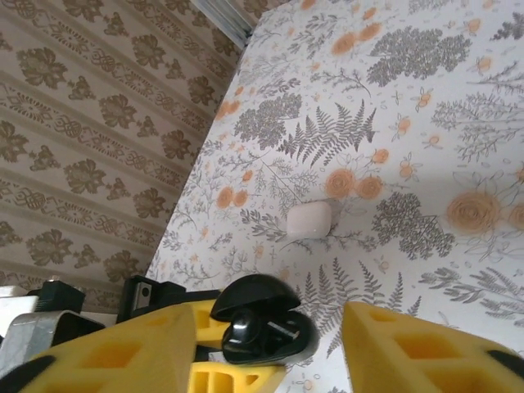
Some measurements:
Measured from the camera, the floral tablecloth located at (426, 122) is 34.5 cm away.
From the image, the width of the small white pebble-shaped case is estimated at 5.7 cm.
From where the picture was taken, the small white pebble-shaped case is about 37.8 cm away.
